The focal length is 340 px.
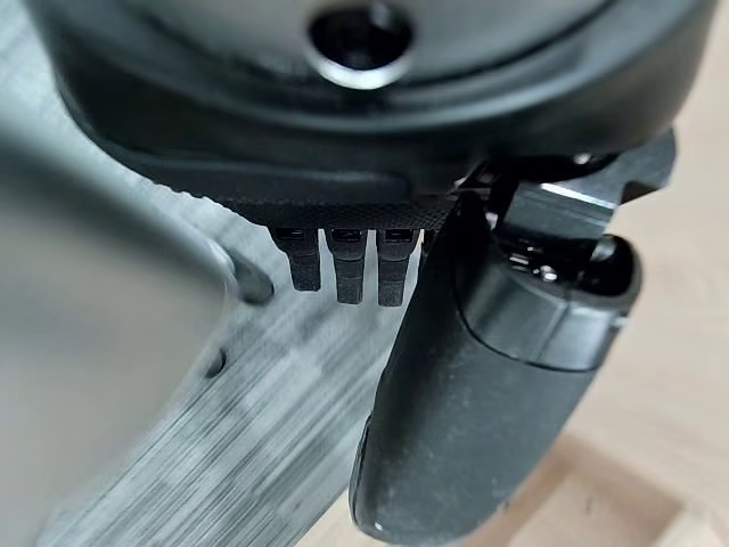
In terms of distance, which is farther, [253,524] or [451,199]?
[253,524]

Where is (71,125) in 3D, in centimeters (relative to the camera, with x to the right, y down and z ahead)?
(-44.7, -23.2, 49.5)

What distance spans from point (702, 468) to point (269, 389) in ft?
1.93

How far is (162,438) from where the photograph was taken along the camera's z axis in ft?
1.97

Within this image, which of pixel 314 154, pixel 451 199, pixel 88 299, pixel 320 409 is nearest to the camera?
pixel 314 154

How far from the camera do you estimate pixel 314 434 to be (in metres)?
0.67

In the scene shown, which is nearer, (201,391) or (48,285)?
(48,285)

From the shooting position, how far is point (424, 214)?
8.7 cm

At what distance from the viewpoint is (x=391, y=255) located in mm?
144

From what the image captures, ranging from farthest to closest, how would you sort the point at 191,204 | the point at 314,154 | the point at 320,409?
the point at 320,409 > the point at 191,204 > the point at 314,154

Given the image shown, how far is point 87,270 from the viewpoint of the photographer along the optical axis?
145mm

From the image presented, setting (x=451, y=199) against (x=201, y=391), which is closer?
(x=451, y=199)

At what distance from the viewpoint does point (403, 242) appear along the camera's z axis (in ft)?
0.44

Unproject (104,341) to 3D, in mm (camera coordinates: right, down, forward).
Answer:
(-129, 26, 162)

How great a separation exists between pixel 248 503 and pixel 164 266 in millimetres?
661

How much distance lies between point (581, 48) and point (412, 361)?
51 mm

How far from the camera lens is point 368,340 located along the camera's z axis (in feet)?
2.17

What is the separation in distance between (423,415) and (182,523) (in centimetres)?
79.6

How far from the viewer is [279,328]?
614 millimetres

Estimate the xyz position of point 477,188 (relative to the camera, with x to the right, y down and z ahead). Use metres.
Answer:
(0.017, -0.018, 0.062)

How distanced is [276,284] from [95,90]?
0.57 m

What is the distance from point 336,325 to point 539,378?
23.53 inches

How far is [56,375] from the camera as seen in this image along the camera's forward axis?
151 millimetres
